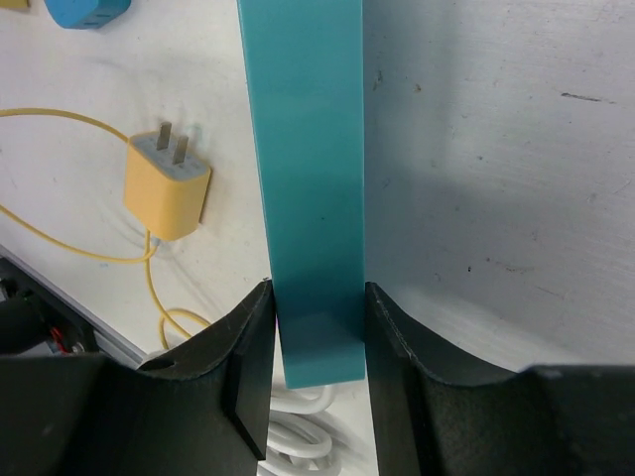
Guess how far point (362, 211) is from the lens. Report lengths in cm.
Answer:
12
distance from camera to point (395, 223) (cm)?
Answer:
16
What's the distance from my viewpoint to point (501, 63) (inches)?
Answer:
4
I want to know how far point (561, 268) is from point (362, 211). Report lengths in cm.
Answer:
7
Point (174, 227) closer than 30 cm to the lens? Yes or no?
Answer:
yes
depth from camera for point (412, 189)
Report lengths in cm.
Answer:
15
